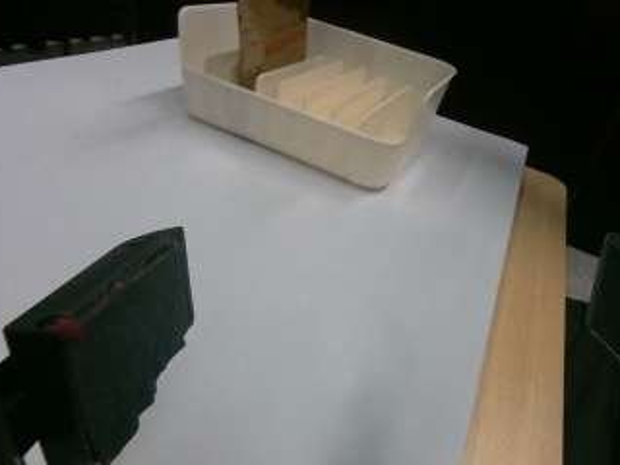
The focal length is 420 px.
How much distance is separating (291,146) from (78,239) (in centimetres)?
18.1

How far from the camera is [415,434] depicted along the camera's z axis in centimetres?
19.2

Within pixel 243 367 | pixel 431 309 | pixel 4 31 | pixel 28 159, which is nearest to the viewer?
pixel 243 367

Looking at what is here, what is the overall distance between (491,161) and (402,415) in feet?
1.155

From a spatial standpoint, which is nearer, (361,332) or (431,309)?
(361,332)

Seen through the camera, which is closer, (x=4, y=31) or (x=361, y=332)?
(x=361, y=332)

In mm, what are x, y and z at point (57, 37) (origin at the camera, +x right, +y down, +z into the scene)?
(-1249, -970, 2210)

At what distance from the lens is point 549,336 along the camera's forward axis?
0.282 m

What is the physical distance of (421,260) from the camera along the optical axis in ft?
0.976

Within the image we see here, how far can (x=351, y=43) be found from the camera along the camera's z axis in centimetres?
43.0

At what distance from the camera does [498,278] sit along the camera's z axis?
295 millimetres

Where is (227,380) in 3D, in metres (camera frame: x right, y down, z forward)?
(-0.038, 0.070, 0.202)

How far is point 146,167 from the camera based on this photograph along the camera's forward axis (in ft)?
1.102

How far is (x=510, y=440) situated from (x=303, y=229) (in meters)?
0.183

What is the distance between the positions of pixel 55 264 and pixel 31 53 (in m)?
2.379

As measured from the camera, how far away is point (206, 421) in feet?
0.608

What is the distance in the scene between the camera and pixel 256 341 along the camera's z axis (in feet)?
0.729

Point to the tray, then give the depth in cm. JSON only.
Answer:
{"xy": [328, 136], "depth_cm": 34.3}
